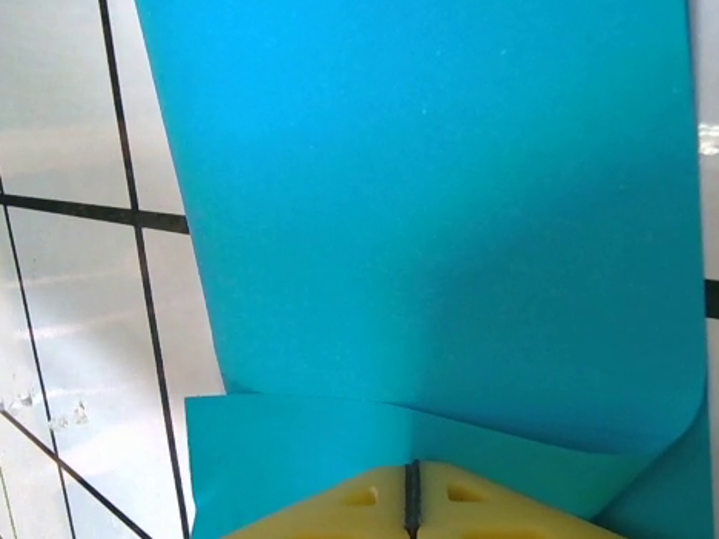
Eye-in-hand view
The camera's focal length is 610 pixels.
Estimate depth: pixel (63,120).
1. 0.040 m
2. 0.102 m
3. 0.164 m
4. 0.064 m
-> 3.
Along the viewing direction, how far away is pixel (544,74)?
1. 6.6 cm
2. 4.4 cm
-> 1.
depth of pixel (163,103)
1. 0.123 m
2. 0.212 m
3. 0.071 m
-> 1.
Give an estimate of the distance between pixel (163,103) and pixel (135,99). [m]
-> 0.014 m
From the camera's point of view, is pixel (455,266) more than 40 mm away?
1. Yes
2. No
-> 1.
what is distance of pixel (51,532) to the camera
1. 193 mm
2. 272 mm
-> 2.
